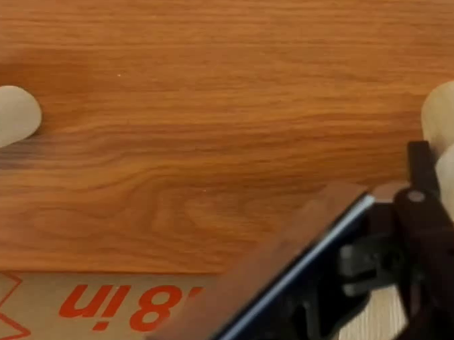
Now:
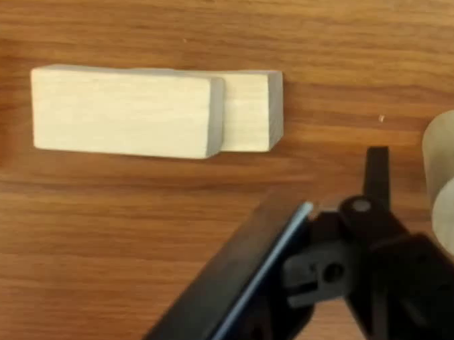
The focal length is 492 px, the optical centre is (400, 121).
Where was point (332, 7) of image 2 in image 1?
out of view
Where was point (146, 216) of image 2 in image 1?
out of view
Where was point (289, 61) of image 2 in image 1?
out of view
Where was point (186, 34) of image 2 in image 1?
out of view
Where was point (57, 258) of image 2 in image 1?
out of view
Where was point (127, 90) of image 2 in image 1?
out of view
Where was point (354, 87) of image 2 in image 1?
out of view
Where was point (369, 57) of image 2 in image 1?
out of view
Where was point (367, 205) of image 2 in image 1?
on the gripper
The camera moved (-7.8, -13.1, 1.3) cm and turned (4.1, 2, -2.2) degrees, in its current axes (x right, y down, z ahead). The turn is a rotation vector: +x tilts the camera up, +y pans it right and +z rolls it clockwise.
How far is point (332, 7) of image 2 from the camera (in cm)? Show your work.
Match in image 1: out of view, so can't triangulate
Depth ≈ 20.8 cm
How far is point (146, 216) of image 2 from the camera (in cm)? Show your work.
Match in image 1: out of view, so can't triangulate
Depth ≈ 22.3 cm
